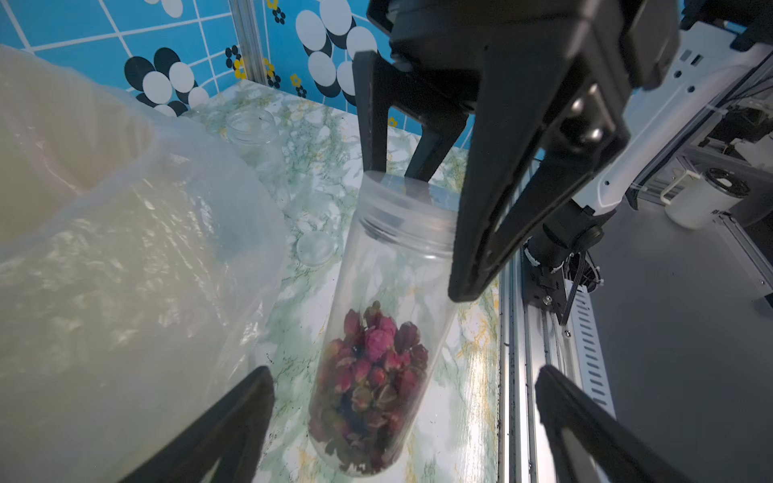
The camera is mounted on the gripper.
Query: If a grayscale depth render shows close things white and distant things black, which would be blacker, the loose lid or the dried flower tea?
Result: The loose lid
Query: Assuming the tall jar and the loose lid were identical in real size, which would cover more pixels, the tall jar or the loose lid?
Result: The tall jar
